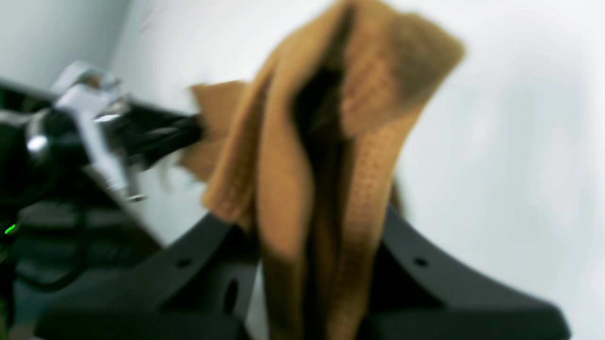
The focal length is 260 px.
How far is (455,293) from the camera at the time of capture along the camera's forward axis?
0.165 ft

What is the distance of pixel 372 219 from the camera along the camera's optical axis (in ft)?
0.243

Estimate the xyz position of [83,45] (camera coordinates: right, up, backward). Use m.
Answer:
(-0.621, 0.355, -0.725)

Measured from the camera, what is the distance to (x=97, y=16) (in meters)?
0.725

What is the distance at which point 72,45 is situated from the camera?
709 millimetres

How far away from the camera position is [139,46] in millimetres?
653

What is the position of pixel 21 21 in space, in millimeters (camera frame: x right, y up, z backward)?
(-709, 374, -633)

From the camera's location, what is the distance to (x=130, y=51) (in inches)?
26.81

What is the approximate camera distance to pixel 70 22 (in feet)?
2.275

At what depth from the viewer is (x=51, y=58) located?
2.268 feet

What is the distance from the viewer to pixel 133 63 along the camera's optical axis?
651 mm

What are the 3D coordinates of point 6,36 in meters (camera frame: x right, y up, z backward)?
(-0.737, 0.333, -0.624)
